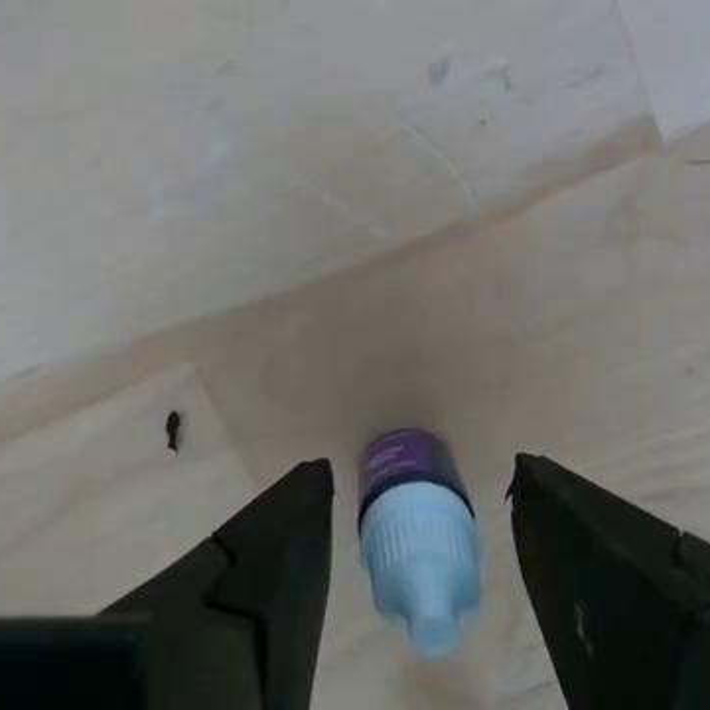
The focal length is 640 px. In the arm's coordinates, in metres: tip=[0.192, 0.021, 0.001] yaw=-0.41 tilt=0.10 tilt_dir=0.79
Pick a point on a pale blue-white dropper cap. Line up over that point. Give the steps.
Pale blue-white dropper cap: pixel (421, 545)
Spot straight below the gripper: (417, 472)
Gap right in the image ~ -0.003 m
Gap up in the image ~ 0.005 m (measured in the arm's xy plane; from this camera angle, the point appears below the landing spot)
Image right, in the arm's axes = (cos(yaw), sin(yaw)) = (cos(-0.41), sin(-0.41)) = (0.917, -0.399)
Image up, in the arm's axes = (-sin(yaw), cos(yaw)) = (0.399, 0.917)
Move = gap right * image right + gap up * image up = -0.003 * (0.917, -0.399) + 0.005 * (0.399, 0.917) = (-0.001, 0.006) m
Goal = tip + move = (0.192, 0.021) + (-0.001, 0.006) = (0.191, 0.027) m
Length of the move = sqrt((-0.001)**2 + 0.006**2) = 0.006 m
Already lined up (within 0.02 m)? 0.006 < 0.02, so yes
